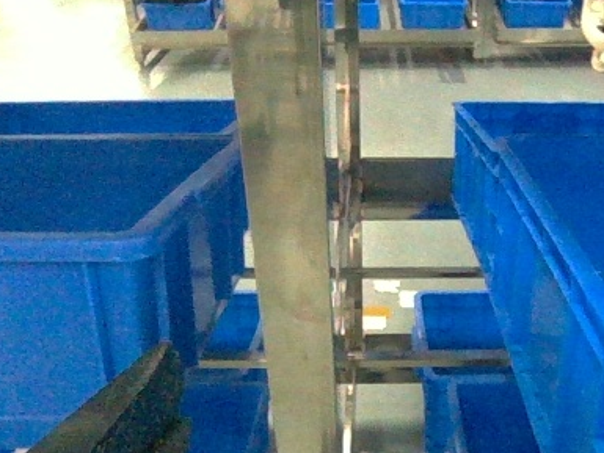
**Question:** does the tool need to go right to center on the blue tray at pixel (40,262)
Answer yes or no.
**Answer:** No.

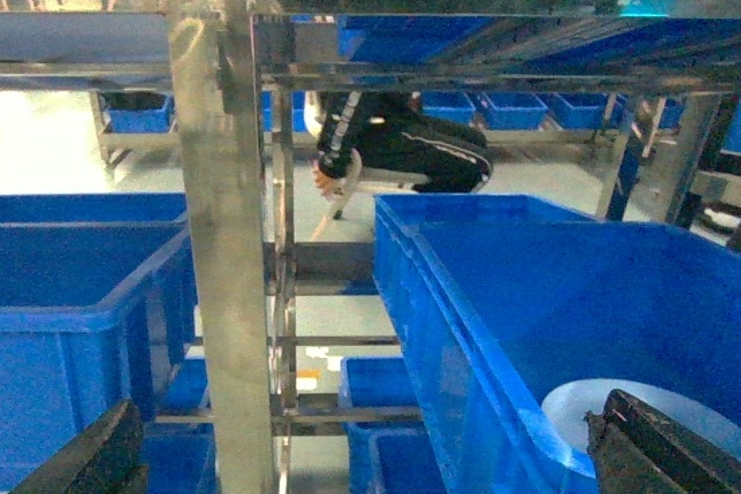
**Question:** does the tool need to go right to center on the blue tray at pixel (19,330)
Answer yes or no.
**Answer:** No.

